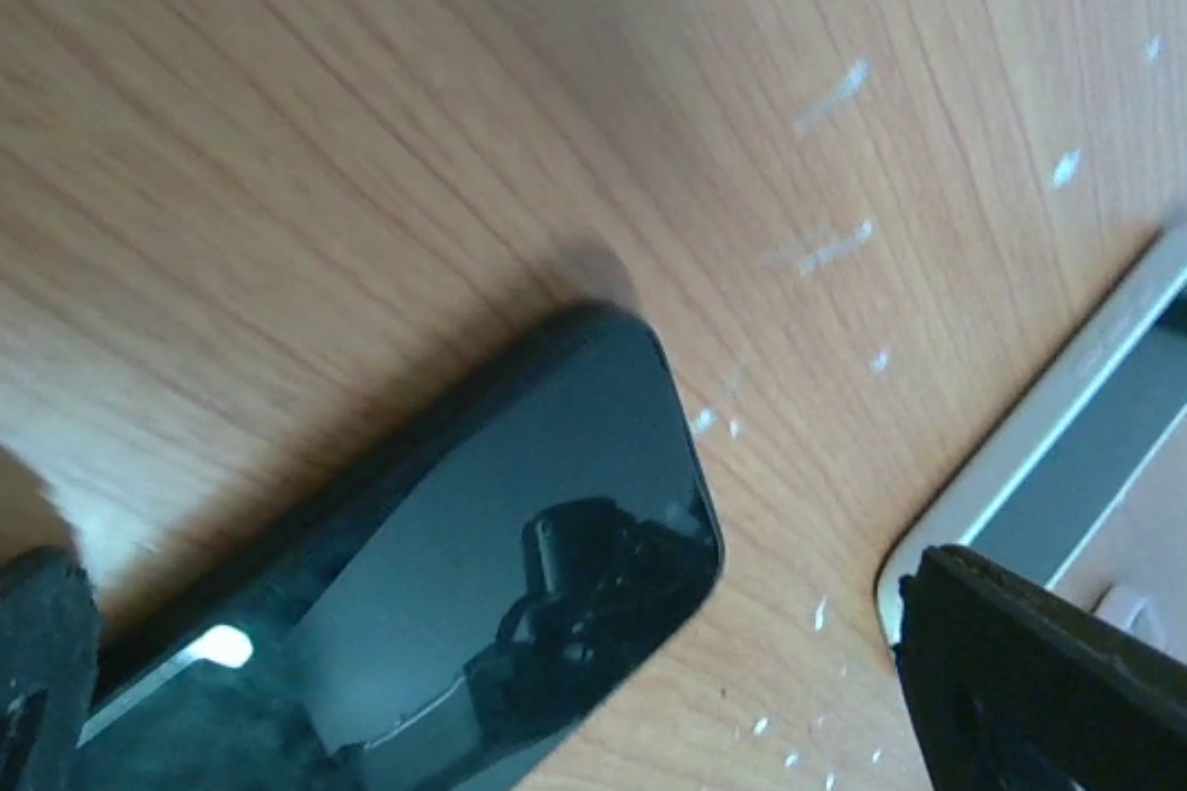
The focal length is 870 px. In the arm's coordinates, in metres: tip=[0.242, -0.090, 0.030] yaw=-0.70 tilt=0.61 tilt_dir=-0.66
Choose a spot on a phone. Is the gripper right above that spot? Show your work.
Phone: pixel (416, 635)
Going straight down, the gripper lands at: (409, 511)
Error right in the picture ≈ 0.000 m
Error up in the picture ≈ -0.021 m
Picture right, in the arm's axes = (cos(yaw), sin(yaw)) = (cos(-0.70), sin(-0.70)) = (0.765, -0.644)
Picture up, in the arm's axes = (-sin(yaw), cos(yaw)) = (0.644, 0.765)
Move = error right × picture right + error up × picture up = 0.000 × (0.765, -0.644) + (-0.021) × (0.644, 0.765) = (-0.014, -0.016) m
Target = tip + move = (0.242, -0.090) + (-0.014, -0.016) = (0.228, -0.106) m
Length of the move = √((-0.014)² + (-0.016)²) = 0.021 m
Lined up (within 0.02 m)? 0.021 ≥ 0.02, so no
